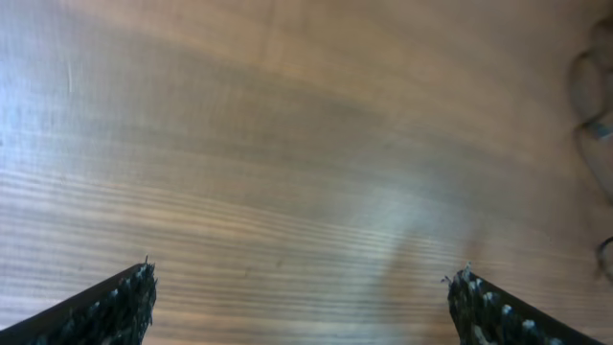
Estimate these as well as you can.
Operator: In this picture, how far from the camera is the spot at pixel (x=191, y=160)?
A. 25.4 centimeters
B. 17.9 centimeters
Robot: A
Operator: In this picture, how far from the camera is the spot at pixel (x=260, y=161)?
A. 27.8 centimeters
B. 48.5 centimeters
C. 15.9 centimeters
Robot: A
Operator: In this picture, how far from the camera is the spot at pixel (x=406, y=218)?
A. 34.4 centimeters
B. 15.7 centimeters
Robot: A
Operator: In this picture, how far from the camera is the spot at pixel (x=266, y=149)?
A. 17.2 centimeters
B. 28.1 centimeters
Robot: B
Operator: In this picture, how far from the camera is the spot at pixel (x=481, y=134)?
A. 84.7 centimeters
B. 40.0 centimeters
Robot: B
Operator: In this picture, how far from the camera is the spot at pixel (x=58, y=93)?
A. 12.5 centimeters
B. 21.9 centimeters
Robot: B
